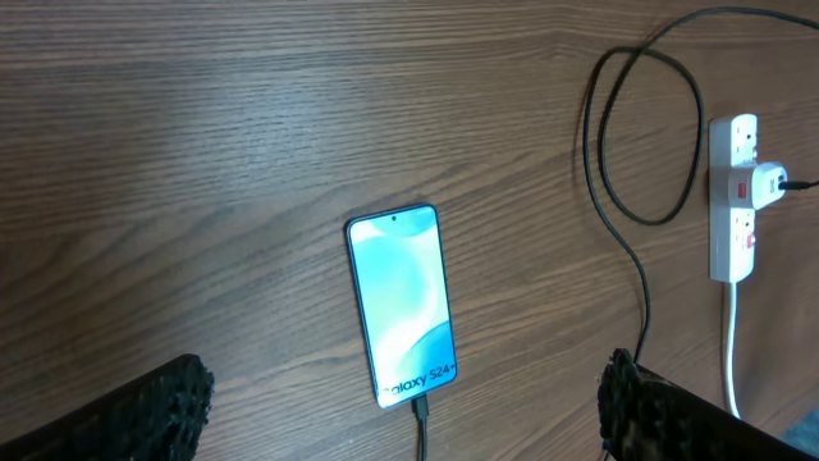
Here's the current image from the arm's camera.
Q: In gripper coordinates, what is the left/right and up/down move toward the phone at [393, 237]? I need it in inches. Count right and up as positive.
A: -1, -3
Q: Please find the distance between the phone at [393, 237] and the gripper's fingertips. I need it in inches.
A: 9
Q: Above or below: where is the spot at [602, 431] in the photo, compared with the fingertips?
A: below
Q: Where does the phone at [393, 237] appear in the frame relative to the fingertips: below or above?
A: above
